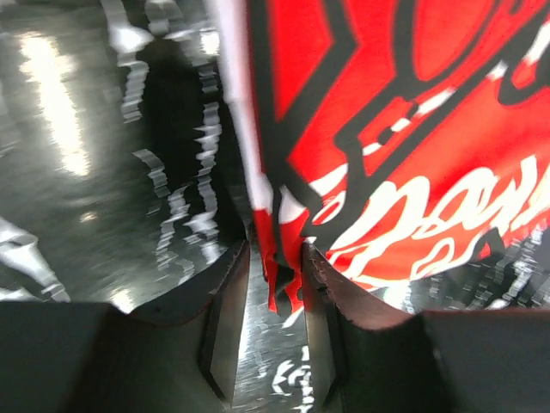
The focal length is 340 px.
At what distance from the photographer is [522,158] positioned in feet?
0.469

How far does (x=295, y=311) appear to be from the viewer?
186mm

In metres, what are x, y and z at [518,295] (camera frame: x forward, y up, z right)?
(0.264, -0.068, 0.193)

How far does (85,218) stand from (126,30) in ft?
0.219

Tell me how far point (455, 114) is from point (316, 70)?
6.0 centimetres

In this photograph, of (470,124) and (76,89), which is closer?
(76,89)

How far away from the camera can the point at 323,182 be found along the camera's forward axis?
0.414 feet

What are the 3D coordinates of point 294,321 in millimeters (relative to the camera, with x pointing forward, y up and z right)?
(191, -64, 10)

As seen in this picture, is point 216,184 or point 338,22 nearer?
point 338,22

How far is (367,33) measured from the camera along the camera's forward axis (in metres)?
0.109

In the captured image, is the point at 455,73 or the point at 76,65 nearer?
the point at 76,65

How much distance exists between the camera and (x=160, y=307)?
7.6 centimetres

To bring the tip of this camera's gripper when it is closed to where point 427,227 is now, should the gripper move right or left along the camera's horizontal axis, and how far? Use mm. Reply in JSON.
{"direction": "right", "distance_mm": 66}

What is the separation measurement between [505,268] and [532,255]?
0.076 feet

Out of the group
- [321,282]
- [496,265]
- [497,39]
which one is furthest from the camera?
[496,265]

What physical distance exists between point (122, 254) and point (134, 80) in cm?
6.8

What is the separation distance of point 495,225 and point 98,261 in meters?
0.173

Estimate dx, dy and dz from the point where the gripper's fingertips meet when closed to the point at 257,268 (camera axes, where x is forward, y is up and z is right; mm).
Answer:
(12, -9, -7)

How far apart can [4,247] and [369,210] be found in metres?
0.135

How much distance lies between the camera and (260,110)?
11.5 centimetres

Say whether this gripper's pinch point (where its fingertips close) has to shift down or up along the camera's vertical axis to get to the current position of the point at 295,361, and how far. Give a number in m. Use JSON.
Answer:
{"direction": "down", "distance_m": 0.078}

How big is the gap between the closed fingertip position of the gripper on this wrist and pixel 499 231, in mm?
108

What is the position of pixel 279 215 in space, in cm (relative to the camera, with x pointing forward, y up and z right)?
(13.2, -0.2, 0.1)

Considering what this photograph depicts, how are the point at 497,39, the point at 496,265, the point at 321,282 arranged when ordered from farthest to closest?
the point at 496,265
the point at 497,39
the point at 321,282

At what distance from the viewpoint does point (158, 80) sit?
0.107m

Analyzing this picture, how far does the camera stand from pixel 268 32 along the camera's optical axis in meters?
0.103

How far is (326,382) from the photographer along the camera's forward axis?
7.4 centimetres
